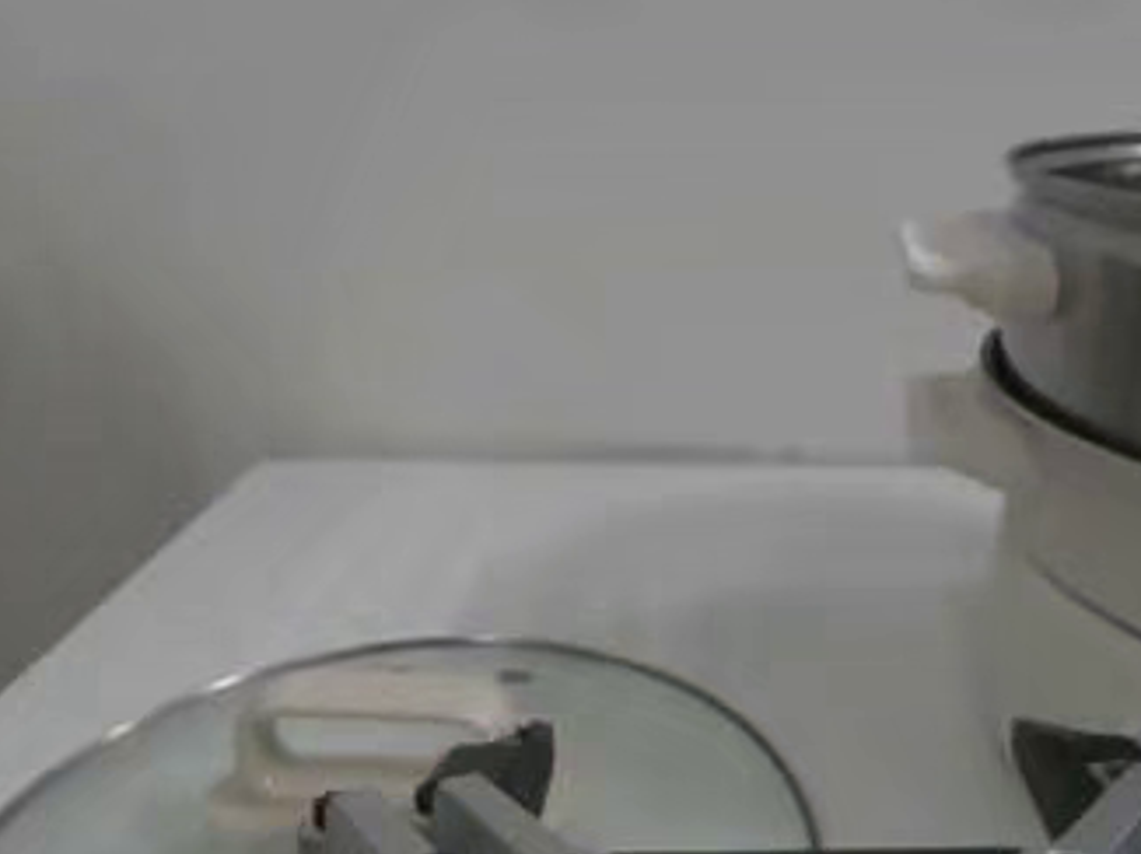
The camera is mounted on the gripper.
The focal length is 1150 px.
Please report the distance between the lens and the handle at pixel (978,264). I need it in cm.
36.3cm

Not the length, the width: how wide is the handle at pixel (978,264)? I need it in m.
0.046m

